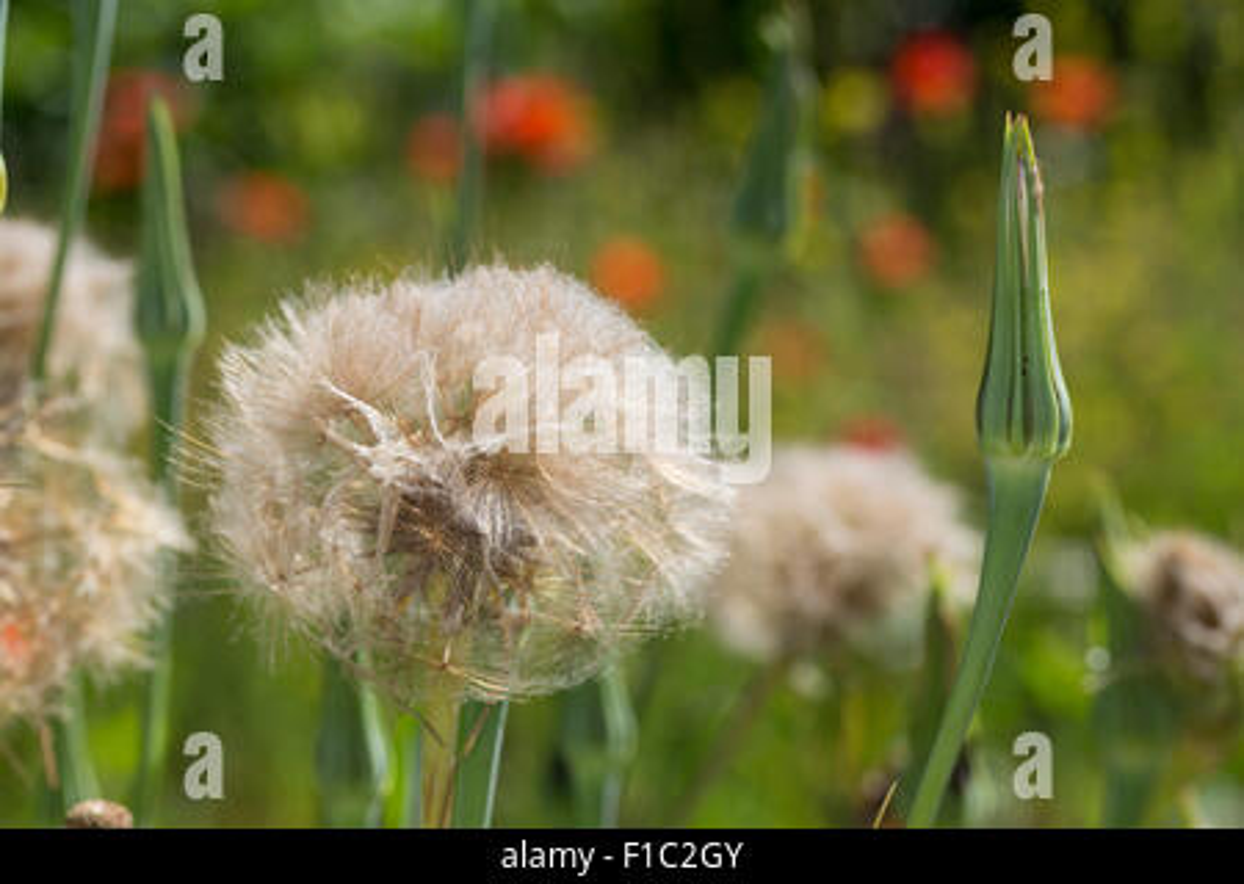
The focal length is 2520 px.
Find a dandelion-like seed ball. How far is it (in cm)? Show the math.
Location: (460, 487)
Opposite edges: (222, 410), (714, 564)
Apparent size = √((714 − 222)² + (564 − 410)²) = 516 px
True size ≈ 8.4 cm
Distance = focal length × true size / apparent size = 2520 × 8.4 / 516 = 41.0 cm
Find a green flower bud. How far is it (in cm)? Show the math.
Location: (1021, 324)
Opposite edges: (1018, 117), (1024, 459)
Apparent size = √((1024 − 1018)² + (459 − 117)²) = 342 px
True size ≈ 5.5 cm
Distance = focal length × true size / apparent size = 2520 × 5.5 / 342 = 40.5 cm
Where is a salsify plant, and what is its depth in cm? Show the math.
Location: (1004, 443)
Opposite edges: (927, 824), (1026, 122)
Apparent size = √((1026 − 927)² + (824 − 122)²) = 709 px
True size ≈ 11.4 cm
Distance = focal length × true size / apparent size = 2520 × 11.4 / 709 = 40.5 cm
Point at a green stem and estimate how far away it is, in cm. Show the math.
Location: (985, 617)
Opposite edges: (921, 827), (1029, 462)
Apparent size = √((1029 − 921)² + (827 − 462)²) = 381 px
True size ≈ 6.2 cm
Distance = focal length × true size / apparent size = 2520 × 6.2 / 381 = 41.0 cm
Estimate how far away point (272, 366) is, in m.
0.421
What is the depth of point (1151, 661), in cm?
51.7
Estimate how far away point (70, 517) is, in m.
0.474
